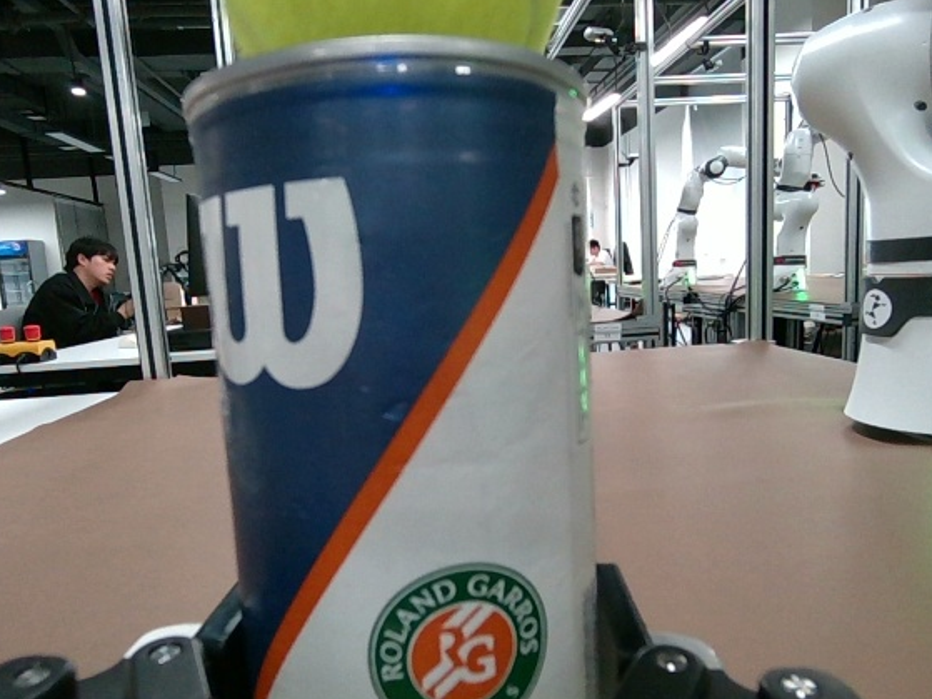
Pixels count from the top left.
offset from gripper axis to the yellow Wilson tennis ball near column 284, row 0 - left: 2.1 centimetres, up: 12.6 centimetres
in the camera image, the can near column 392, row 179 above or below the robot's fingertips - above
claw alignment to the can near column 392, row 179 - left: 0.1 centimetres, up: 9.4 centimetres
